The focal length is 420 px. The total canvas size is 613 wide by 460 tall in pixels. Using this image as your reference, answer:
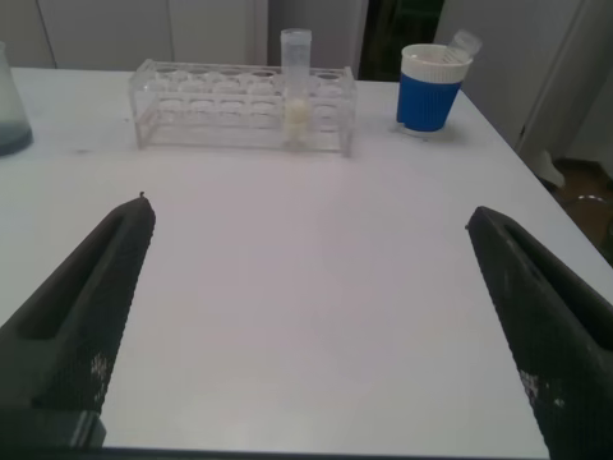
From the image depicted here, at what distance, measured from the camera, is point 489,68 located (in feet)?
4.857

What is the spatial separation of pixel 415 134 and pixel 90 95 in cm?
44.2

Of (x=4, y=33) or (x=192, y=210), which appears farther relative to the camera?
(x=4, y=33)

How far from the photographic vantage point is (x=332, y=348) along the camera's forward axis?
0.877 feet

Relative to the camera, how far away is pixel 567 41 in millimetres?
1374

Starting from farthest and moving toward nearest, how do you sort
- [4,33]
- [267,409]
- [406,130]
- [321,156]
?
[4,33]
[406,130]
[321,156]
[267,409]

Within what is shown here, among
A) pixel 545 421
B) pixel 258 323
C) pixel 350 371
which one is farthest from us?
pixel 258 323

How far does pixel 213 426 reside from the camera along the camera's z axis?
0.725ft

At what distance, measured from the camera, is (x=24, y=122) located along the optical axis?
43.4cm

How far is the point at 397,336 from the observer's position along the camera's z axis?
0.278 metres

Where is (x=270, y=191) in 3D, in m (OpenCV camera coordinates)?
(-0.036, -0.038, 0.403)

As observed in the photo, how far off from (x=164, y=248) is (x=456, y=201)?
27.5 centimetres

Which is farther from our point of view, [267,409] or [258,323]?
[258,323]

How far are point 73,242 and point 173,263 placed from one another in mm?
89

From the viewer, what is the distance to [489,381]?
258mm

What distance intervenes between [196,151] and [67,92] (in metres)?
0.264

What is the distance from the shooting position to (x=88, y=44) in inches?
50.24

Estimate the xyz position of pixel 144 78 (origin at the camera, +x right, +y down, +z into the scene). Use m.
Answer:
(-0.173, -0.162, 0.432)

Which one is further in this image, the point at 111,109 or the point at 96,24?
the point at 96,24

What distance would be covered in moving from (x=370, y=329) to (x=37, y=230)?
0.283 metres

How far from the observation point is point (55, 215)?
1.149 ft

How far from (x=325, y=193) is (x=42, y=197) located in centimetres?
26.7

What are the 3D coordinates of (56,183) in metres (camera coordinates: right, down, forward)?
(-0.245, -0.046, 0.389)
